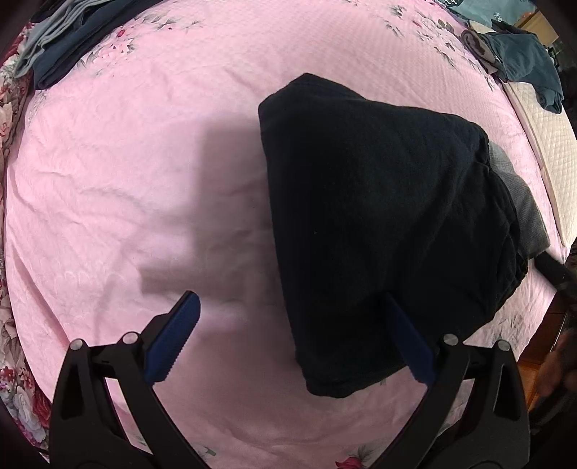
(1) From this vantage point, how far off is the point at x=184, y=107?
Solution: It's roughly 14.5 cm from the lens.
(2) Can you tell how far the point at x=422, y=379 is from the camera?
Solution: Its depth is about 5.5 cm.
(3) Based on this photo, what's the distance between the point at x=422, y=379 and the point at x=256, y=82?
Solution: Just about 21.7 cm.
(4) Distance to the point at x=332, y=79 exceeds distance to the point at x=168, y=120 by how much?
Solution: The gap is 2.3 cm.
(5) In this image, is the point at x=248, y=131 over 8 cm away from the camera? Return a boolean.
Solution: true
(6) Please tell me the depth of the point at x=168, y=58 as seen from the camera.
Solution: It's roughly 14.7 cm from the lens.
